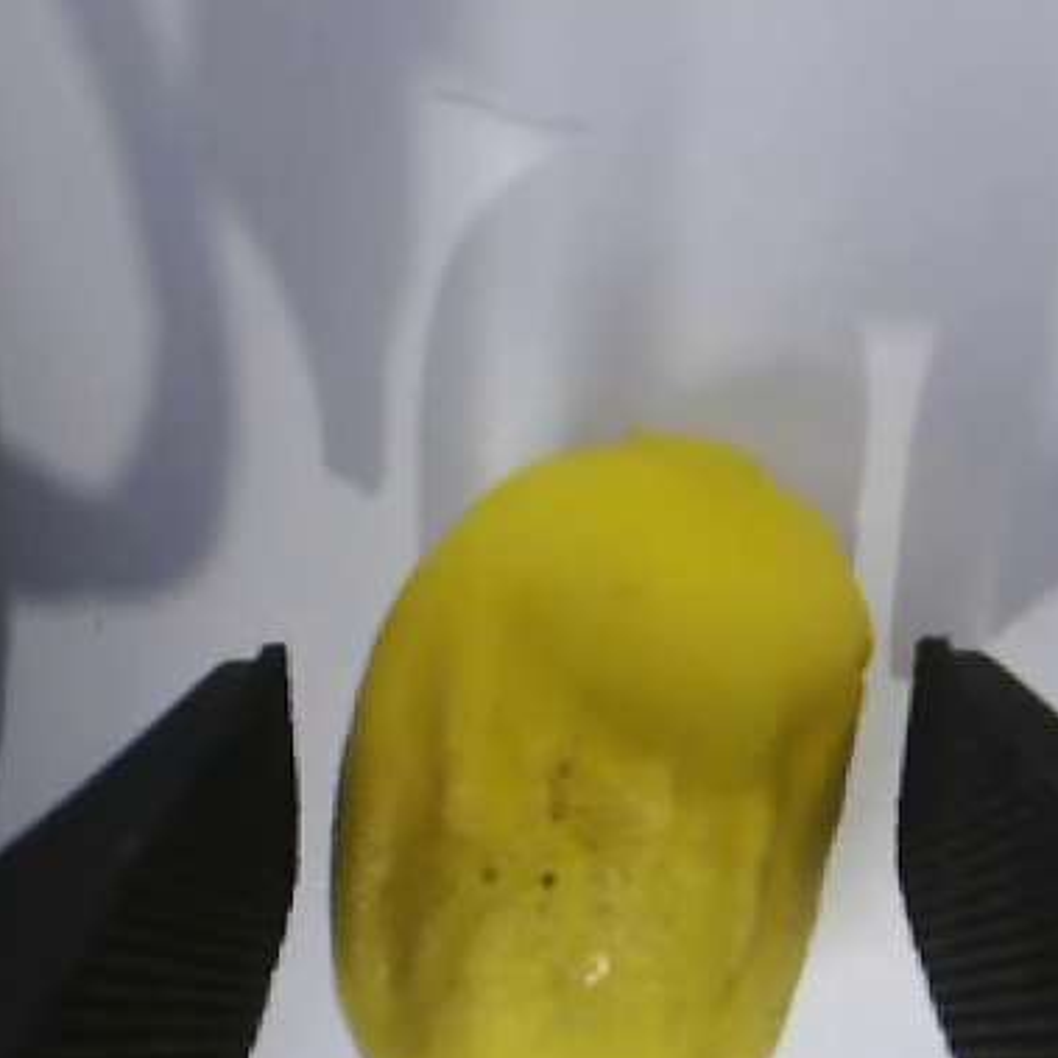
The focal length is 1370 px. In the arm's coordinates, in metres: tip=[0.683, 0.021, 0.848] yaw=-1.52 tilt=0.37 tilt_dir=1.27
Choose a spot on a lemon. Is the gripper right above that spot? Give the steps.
Lemon: at (601, 847)
Spot straight below the gripper: (590, 747)
Error right in the image ≈ 0.007 m
Error up in the image ≈ 0.003 m
Image right, in the arm's axes = (cos(yaw), sin(yaw)) = (cos(-1.52), sin(-1.52)) = (0.051, -0.999)
Image up, in the arm's axes = (-sin(yaw), cos(yaw)) = (0.999, 0.051)
Move = error right * image right + error up * image up = 0.007 * (0.051, -0.999) + 0.003 * (0.999, 0.051) = (0.003, -0.007) m
Goal = tip + move = (0.683, 0.021) + (0.003, -0.007) = (0.686, 0.014) m
Distance to move = sqrt(0.003^2 + (-0.007)^2) = 0.008 m
Lined up (within 0.02 m)? 0.008 < 0.02, so yes
